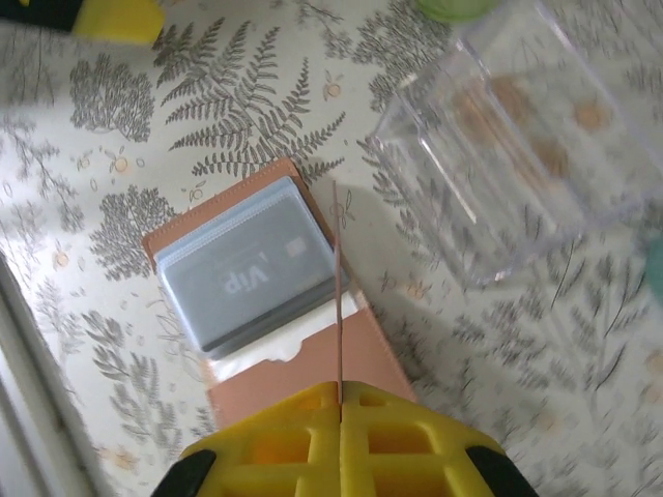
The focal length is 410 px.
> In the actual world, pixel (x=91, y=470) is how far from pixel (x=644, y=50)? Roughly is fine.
404 millimeters
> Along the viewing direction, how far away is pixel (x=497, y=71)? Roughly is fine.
232 millimeters
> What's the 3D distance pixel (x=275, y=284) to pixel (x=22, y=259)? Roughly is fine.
177 millimeters
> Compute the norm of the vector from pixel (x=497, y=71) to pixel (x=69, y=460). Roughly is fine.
347 millimeters
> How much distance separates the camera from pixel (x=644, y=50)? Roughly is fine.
222 millimeters
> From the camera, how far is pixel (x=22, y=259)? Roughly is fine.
263 millimeters
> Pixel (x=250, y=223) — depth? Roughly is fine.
230 millimeters
